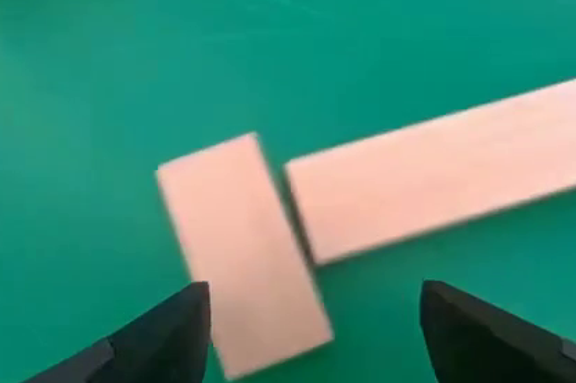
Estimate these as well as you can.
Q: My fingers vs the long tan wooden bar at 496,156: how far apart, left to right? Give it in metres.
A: 0.046 metres right
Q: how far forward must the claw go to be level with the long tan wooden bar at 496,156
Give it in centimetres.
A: 1.5 centimetres
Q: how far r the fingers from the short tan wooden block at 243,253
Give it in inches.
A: 0.8 inches
